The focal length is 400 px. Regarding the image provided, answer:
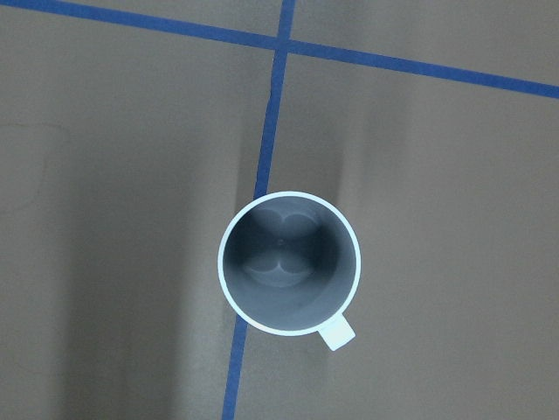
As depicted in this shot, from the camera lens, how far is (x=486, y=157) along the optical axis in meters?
0.333

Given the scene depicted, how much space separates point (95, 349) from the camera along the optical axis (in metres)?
0.320

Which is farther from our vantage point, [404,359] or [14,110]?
[404,359]

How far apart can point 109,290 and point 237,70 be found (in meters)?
0.200

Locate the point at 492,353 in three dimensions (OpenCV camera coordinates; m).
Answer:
(0.180, 0.123, 0.343)

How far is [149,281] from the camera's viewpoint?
32.0 centimetres

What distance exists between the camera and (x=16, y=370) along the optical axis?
316 mm

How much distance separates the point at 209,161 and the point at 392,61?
0.167 metres

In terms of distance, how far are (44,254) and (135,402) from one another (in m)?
0.138

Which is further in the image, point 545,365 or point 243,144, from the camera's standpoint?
point 545,365

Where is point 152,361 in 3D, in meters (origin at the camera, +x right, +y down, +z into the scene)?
(-0.103, 0.122, 0.323)

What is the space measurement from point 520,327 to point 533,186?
4.73 inches

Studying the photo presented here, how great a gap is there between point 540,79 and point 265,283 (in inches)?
11.09

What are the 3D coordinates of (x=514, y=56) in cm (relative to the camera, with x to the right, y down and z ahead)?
(19.2, -12.5, 33.0)

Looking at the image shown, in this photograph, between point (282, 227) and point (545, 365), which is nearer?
point (282, 227)

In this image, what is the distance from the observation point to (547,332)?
1.133 feet

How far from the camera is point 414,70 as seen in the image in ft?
1.068

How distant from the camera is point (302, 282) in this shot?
322 millimetres

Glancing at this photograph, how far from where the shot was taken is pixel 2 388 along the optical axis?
316 millimetres

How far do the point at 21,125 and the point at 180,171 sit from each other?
0.124 metres

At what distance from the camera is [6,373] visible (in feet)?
1.037
